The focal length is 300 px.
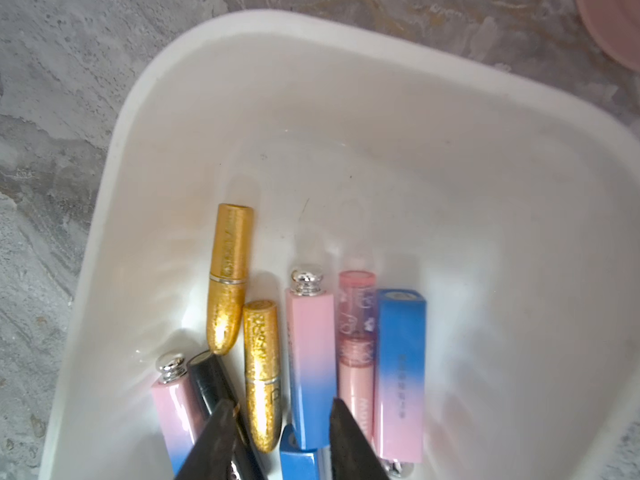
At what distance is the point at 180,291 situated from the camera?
0.508ft

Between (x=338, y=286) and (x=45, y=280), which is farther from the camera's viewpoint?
(x=45, y=280)

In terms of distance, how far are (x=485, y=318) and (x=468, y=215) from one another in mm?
45

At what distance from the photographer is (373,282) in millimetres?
145

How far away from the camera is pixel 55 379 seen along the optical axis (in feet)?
0.601

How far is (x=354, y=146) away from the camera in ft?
0.480

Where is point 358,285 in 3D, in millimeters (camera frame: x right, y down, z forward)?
(17, 20, 142)

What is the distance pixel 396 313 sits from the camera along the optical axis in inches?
5.15

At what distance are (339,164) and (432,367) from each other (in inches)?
4.03

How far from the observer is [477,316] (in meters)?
0.148

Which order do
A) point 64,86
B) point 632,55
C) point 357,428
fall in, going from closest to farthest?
point 357,428 → point 632,55 → point 64,86

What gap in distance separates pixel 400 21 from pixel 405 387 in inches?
5.93

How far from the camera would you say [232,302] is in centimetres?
14.5

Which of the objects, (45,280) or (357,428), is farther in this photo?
(45,280)

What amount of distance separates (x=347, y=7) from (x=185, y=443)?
7.98 inches

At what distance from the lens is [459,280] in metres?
0.147

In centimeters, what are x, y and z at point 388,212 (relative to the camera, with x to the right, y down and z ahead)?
(3.1, -1.2, 14.8)

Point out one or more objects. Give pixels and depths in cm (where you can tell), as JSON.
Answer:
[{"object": "black tube", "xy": [248, 469], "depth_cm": 14.3}, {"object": "storage box", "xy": [476, 167]}, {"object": "blue-ended lipstick", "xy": [301, 475], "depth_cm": 14.4}, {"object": "clear pink gloss", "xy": [354, 344]}]
